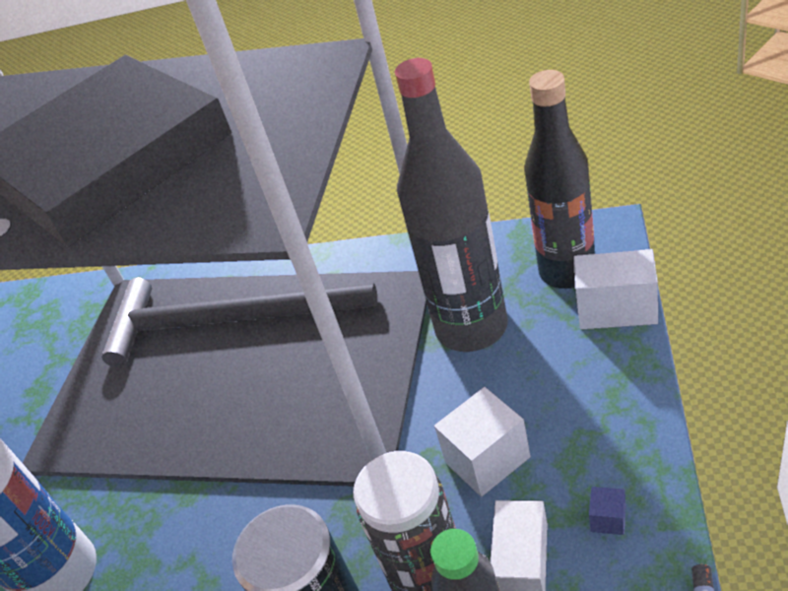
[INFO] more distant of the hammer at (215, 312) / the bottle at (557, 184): the hammer
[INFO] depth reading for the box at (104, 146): 68.5 centimetres
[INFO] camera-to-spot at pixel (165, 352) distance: 97.8 centimetres
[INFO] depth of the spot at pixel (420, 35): 257.2 centimetres
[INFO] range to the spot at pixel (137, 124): 69.7 centimetres
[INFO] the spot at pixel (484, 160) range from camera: 211.4 centimetres
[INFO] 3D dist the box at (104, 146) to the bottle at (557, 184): 39.7 centimetres
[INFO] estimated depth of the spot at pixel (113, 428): 91.6 centimetres
